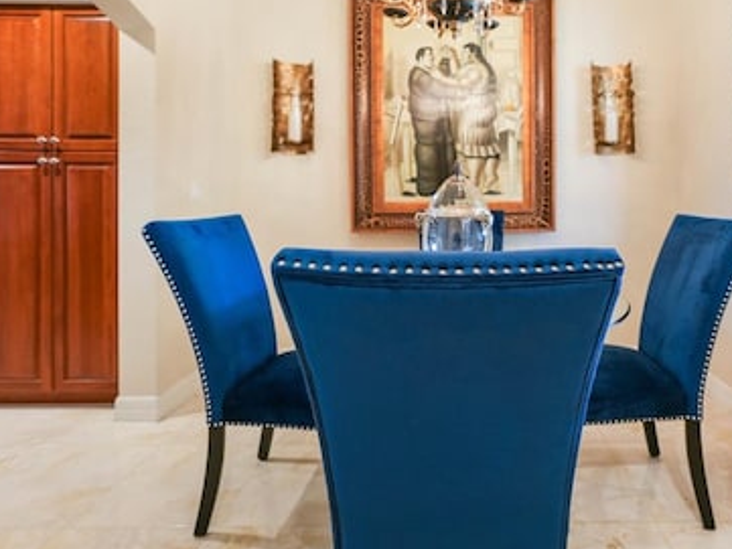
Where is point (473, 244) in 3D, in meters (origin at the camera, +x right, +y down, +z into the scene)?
(0.43, -0.12, 2.20)

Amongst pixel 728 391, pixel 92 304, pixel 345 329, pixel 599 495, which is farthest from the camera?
pixel 92 304

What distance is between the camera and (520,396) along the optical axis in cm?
101

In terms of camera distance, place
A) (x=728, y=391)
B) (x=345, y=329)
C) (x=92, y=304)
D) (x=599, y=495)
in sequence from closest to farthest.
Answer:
(x=345, y=329), (x=599, y=495), (x=728, y=391), (x=92, y=304)

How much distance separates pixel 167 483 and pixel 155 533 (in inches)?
15.0

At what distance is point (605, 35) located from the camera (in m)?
3.27

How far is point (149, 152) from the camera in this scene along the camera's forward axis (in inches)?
117

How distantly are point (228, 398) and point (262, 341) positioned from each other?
356mm

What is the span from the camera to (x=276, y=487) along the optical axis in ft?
7.73

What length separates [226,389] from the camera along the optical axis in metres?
1.93

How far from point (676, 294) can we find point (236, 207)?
2.72m

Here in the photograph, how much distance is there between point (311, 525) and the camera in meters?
2.06

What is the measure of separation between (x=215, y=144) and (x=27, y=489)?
1.92 m

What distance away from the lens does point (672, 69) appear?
3.20m

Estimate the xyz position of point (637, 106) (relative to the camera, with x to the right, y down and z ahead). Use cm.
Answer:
(172, -106, 328)

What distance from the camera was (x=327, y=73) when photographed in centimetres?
357

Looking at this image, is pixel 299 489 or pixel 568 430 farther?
pixel 299 489

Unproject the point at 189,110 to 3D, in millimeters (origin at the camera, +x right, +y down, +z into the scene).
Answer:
(-929, -905, 3241)

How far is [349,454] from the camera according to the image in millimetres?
1124

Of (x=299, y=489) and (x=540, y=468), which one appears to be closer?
(x=540, y=468)

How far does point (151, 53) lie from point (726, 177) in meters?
2.97

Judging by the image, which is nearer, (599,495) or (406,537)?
(406,537)

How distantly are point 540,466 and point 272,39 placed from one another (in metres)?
3.26
